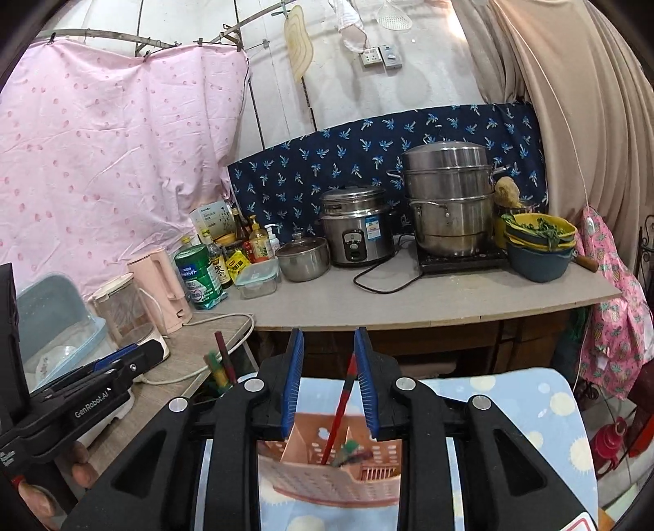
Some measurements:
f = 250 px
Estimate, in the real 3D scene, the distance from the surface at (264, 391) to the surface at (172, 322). Around 72.9 cm.
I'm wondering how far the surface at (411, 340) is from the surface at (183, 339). Around 63.3 cm.
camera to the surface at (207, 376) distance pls Around 46.6 cm.
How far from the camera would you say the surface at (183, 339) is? Around 60.0 cm.
